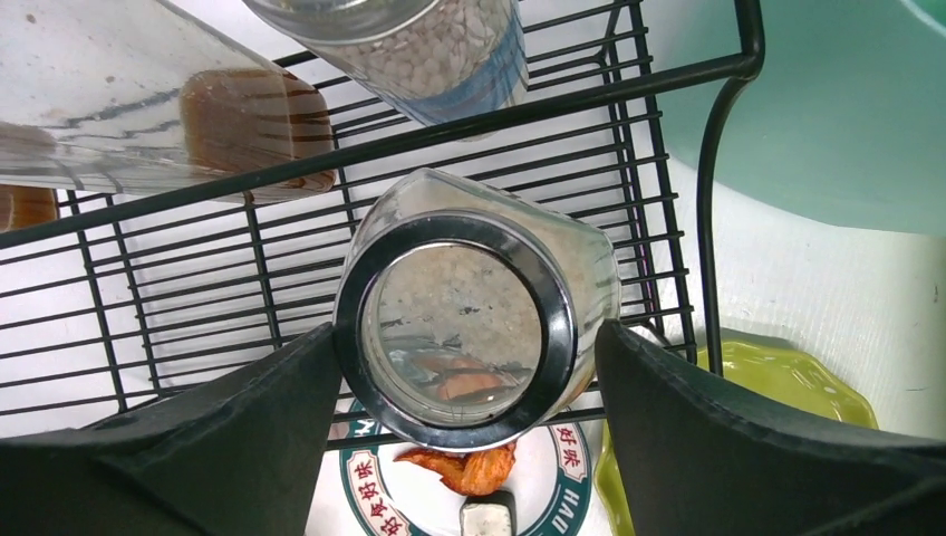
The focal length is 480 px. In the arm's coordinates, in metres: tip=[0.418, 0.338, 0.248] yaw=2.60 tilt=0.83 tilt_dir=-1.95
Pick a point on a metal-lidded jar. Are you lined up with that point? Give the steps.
Metal-lidded jar: pixel (478, 298)
Going straight down, the gripper lands at: (469, 330)
Offset right in the picture ≈ 0.005 m
Offset up in the picture ≈ 0.013 m
Picture right, in the arm's axes = (cos(yaw), sin(yaw)) = (cos(2.60), sin(2.60)) = (-0.857, 0.516)
Picture up, in the arm's axes = (-sin(yaw), cos(yaw)) = (-0.516, -0.857)
Move = offset right · picture right + offset up · picture up = 0.005 · (-0.857, 0.516) + 0.013 · (-0.516, -0.857) = (-0.011, -0.009) m
Target = tip + move = (0.418, 0.338) + (-0.011, -0.009) = (0.407, 0.329) m
Length of the move = √((-0.011)² + (-0.009)²) = 0.014 m
Lined up (within 0.02 m)? 0.014 < 0.02, so yes
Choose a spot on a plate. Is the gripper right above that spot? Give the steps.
Plate: pixel (780, 373)
Going straight down, the gripper lands at: (469, 330)
Offset right in the picture ≈ 0.182 m
Offset up in the picture ≈ -0.068 m
Picture right, in the arm's axes = (cos(yaw), sin(yaw)) = (cos(2.60), sin(2.60)) = (-0.857, 0.516)
Picture up, in the arm's axes = (-sin(yaw), cos(yaw)) = (-0.516, -0.857)
Move = offset right · picture right + offset up · picture up = 0.182 · (-0.857, 0.516) + (-0.068) · (-0.516, -0.857) = (-0.121, 0.152) m
Target = tip + move = (0.418, 0.338) + (-0.121, 0.152) = (0.297, 0.490) m
Length of the move = √((-0.121)² + 0.152²) = 0.194 m
Lined up (within 0.02 m)? 0.194 ≥ 0.02, so no
